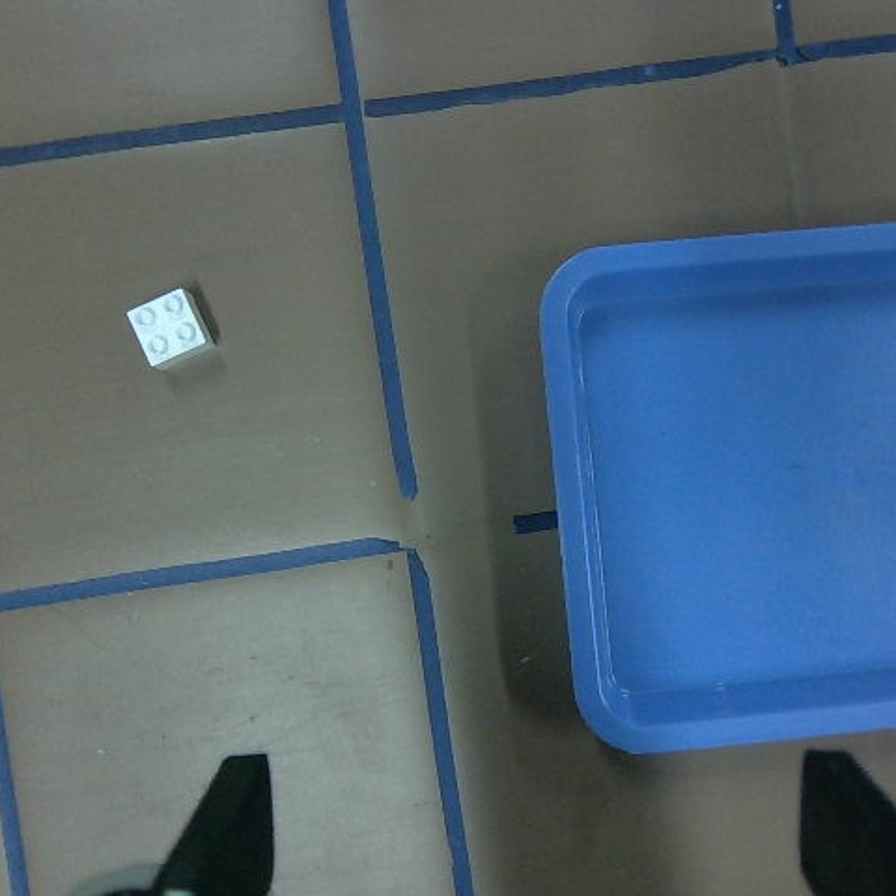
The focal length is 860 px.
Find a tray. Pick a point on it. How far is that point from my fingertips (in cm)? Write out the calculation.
Where the fingertips would meet: at (540, 761), depth ≈ 16.0 cm
Tray: at (807, 420), depth ≈ 48.4 cm
Ahead = object depth - fingertip depth = 48.4 - 16.0 = 32.4 cm
Right of the fingertips ≈ 17.3 cm
Down from the fingertips ≈ -7.3 cm
Total distance = √(ahead² + right² + down²) = √(32.4² + 17.3² + (-7.3)²) = 37.4 cm
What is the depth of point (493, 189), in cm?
48.2
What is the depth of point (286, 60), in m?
0.479
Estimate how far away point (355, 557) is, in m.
0.480
